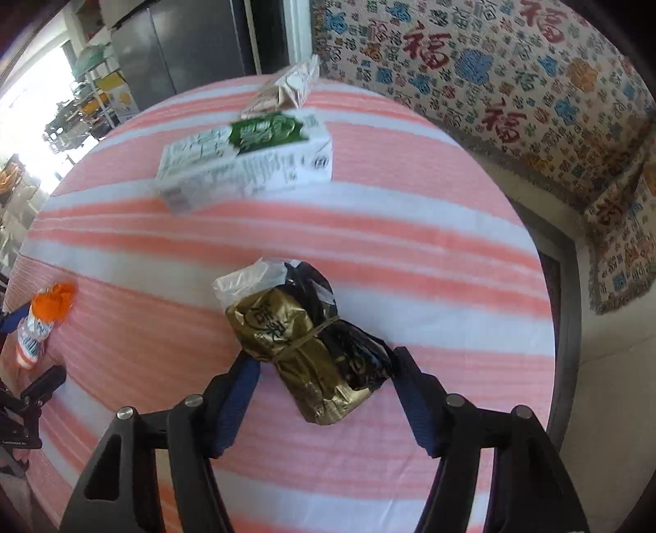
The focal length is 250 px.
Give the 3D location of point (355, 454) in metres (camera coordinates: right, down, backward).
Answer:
(0.015, 0.088, -0.107)

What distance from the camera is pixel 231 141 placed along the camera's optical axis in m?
0.147

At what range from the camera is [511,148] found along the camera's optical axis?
1.569 feet

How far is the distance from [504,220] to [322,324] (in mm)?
176

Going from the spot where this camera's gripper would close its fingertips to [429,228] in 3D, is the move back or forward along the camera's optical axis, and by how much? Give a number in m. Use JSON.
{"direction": "forward", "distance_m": 0.028}

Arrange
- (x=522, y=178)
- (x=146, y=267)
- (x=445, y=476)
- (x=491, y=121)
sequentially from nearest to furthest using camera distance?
(x=445, y=476) → (x=146, y=267) → (x=491, y=121) → (x=522, y=178)

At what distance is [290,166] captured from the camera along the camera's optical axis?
0.512ft

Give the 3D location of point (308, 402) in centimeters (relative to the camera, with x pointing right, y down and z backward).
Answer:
(-0.6, 4.6, -8.9)

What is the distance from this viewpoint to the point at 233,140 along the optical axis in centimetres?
14.8

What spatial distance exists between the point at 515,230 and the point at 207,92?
15.65 inches

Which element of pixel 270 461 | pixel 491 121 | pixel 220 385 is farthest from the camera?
pixel 491 121

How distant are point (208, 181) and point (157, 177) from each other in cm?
4.5

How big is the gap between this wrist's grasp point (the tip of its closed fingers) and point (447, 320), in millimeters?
72

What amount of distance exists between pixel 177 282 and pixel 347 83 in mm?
702

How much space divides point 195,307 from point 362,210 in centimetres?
12.4

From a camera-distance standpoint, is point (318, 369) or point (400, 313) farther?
point (400, 313)

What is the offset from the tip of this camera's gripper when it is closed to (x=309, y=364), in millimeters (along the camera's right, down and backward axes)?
(-7, -6, 40)

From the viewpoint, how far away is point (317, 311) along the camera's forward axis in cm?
9.6

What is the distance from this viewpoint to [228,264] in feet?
0.480

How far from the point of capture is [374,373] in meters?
0.092

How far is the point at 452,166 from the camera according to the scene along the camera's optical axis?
18.5 cm

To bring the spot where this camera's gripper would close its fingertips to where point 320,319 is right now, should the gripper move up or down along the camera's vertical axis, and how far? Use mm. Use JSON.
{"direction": "up", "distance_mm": 22}

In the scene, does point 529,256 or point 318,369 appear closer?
point 318,369

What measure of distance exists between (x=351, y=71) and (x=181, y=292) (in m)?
0.698

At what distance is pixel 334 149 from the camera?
0.614 feet

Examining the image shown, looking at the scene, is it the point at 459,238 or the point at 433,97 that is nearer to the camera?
the point at 459,238

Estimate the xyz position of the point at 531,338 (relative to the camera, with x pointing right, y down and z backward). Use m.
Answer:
(0.142, 0.038, -0.128)
